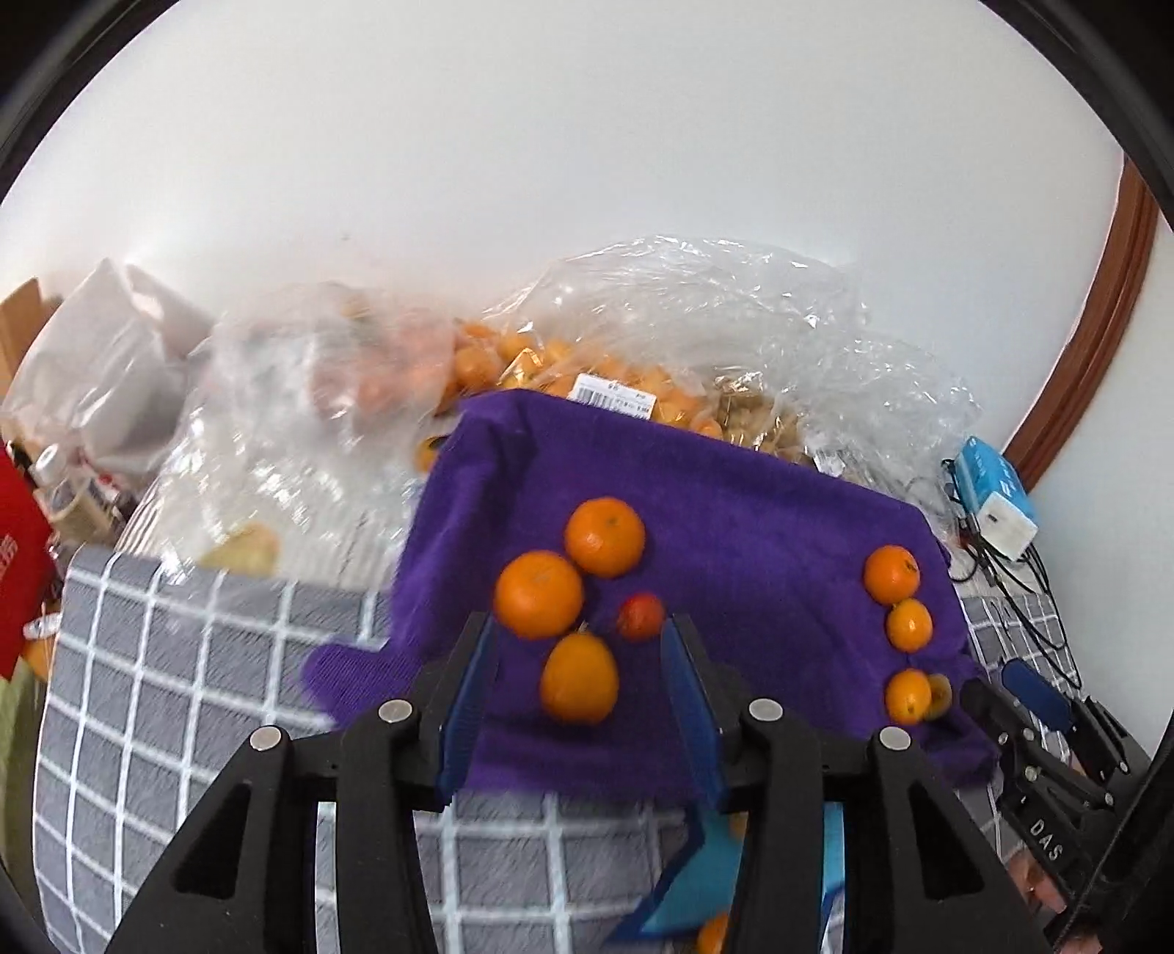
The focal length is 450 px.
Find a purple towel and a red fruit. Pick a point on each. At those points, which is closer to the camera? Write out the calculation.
Purple towel: pixel (760, 544), depth ≈ 27.3 cm
Red fruit: pixel (642, 617), depth ≈ 20.2 cm
Comparison: 20.2 < 27.3
Answer: red fruit
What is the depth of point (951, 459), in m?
0.428
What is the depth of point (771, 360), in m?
0.332
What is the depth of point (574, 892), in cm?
13.1
